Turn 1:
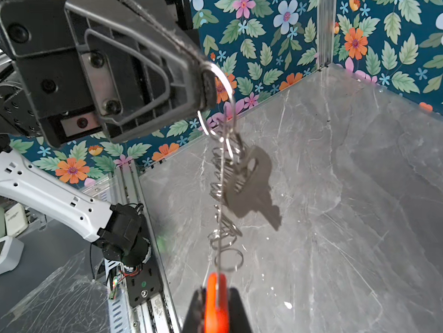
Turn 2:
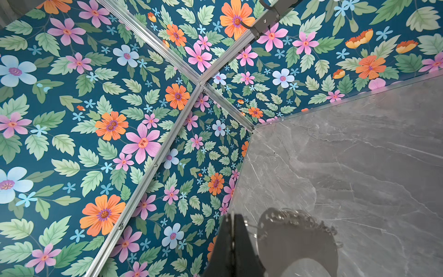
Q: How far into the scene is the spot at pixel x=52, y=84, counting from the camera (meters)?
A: 0.486
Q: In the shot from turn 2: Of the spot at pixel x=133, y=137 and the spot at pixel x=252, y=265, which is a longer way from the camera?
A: spot at pixel x=133, y=137
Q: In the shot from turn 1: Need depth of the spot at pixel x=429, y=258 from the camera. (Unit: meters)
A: 0.436
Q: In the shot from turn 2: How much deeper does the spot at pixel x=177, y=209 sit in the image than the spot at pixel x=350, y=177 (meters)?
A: 0.224
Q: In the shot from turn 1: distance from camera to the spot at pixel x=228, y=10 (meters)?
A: 0.666
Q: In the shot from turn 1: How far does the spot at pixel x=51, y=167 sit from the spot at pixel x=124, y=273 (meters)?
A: 0.380
